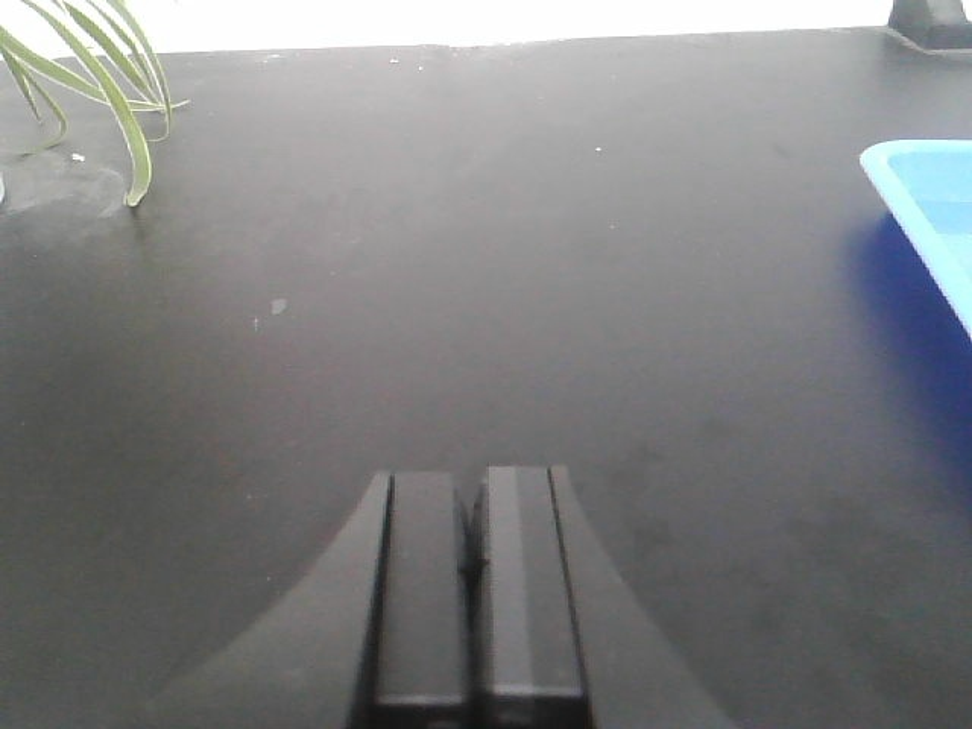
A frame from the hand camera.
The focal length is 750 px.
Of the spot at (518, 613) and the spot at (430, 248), the spot at (430, 248) is lower.
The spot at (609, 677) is 15.2 centimetres above the table.
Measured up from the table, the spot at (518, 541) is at 14.3 centimetres.
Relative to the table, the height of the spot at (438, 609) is 14.4 centimetres.
